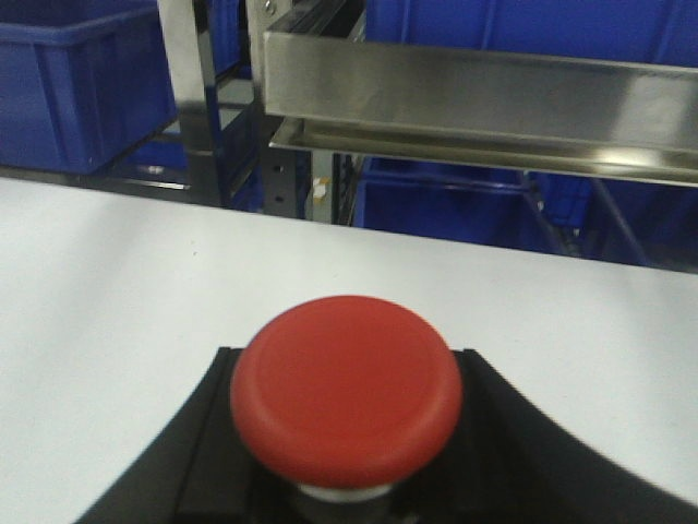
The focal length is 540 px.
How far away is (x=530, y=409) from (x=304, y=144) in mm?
445

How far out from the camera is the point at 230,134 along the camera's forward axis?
708 mm

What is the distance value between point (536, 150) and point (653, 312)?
17.4 cm

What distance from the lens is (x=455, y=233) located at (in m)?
1.108

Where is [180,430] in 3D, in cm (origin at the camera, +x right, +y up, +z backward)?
(-2.6, -2.9, -8.4)

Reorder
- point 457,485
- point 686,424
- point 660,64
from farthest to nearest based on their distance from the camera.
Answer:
point 660,64 > point 686,424 > point 457,485

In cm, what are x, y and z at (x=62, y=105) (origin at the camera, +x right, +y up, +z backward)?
(-32.8, 16.0, -62.6)

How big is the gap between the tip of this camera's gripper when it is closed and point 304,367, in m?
0.031

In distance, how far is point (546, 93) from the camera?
45.5 centimetres

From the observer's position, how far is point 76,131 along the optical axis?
0.642 meters

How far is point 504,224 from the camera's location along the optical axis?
1.077m

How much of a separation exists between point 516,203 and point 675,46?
2.060 feet

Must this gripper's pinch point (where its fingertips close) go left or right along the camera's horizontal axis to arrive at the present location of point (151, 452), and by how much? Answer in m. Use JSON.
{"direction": "left", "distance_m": 0.029}

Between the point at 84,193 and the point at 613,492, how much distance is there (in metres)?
0.586

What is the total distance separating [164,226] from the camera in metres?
0.528

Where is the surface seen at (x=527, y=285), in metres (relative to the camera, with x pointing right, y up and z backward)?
(0.160, -0.037, -0.482)

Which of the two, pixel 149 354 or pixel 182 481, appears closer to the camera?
pixel 182 481

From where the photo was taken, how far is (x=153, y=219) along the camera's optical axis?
0.535 metres

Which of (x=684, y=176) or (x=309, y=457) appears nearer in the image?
(x=309, y=457)

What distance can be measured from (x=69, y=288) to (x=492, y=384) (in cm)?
44.8

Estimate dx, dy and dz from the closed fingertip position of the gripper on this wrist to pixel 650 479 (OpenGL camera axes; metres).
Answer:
(0.195, -0.122, -0.228)

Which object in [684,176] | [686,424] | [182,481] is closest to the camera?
[182,481]

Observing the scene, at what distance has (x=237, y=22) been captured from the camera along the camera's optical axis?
1210 mm

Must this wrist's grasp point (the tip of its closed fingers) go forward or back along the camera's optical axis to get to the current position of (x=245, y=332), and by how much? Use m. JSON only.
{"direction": "forward", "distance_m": 0.308}

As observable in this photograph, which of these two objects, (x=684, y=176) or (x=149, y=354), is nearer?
(x=149, y=354)

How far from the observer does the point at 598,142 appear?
476mm

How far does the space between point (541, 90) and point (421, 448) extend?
43.5 cm
